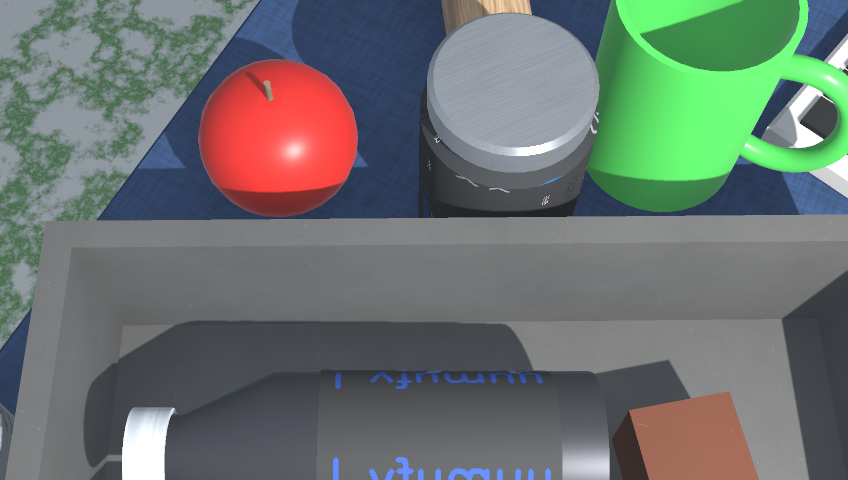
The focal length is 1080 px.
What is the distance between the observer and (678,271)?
39.1cm

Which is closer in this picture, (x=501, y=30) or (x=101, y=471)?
(x=501, y=30)

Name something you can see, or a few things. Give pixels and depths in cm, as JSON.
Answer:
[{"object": "mug", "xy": [700, 114], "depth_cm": 39.1}]

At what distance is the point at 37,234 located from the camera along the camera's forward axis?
112.4 cm

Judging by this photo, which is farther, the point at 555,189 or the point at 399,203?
the point at 399,203

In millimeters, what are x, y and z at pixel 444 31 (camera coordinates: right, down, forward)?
(10, -97, 500)

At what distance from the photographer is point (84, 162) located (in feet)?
3.815

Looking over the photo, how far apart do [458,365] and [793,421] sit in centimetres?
13.1

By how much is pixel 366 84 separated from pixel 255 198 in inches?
3.72

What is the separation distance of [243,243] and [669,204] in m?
0.186

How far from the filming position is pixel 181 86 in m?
1.207

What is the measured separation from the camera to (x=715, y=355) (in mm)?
428

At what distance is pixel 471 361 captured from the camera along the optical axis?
426 mm

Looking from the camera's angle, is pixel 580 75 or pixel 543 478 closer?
pixel 543 478

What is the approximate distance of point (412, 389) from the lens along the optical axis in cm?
34.8

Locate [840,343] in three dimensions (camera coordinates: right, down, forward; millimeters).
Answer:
(159, 40, 411)

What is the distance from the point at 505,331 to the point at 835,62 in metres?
0.195

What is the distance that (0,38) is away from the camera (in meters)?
1.234
